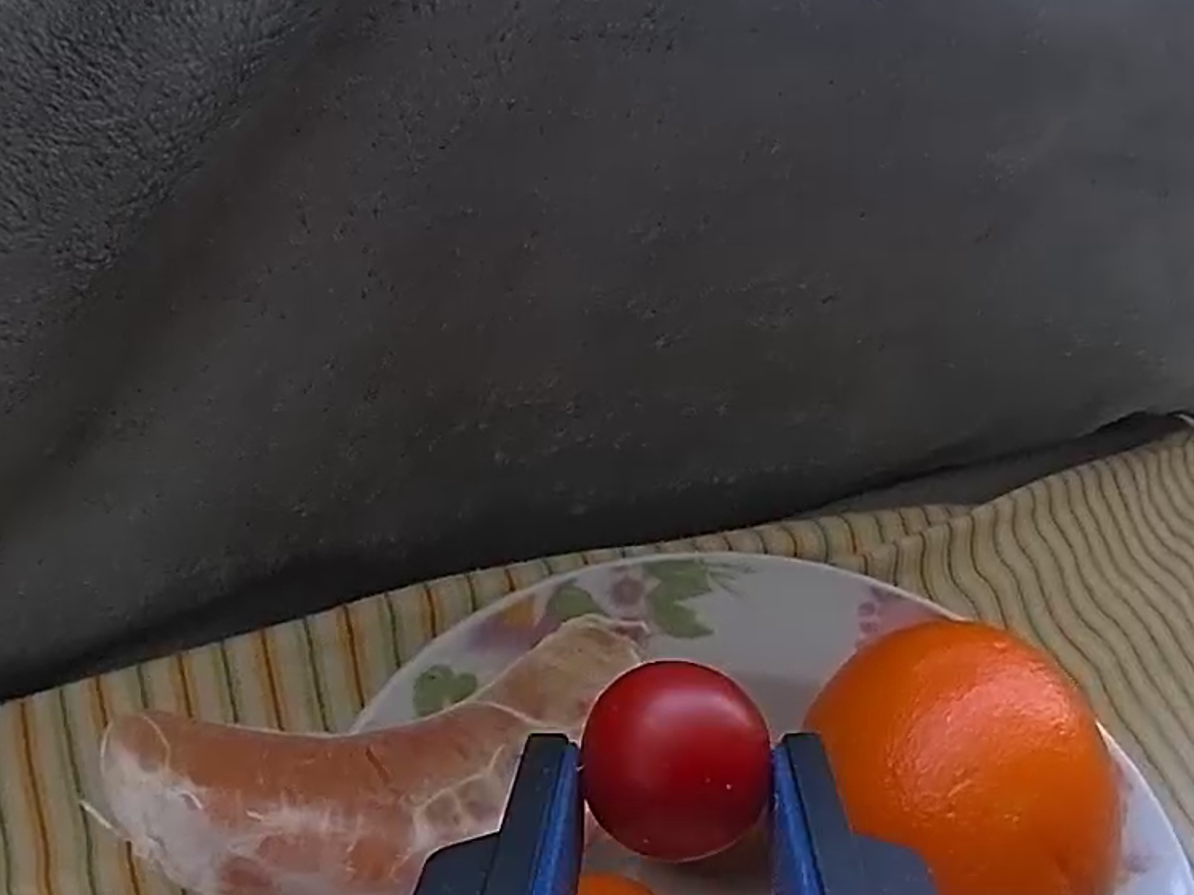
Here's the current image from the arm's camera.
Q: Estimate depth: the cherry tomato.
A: Roughly 11.4 centimeters.
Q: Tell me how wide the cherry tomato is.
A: 2.3 centimeters, roughly.
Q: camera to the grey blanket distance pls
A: About 14.6 centimeters from the camera.
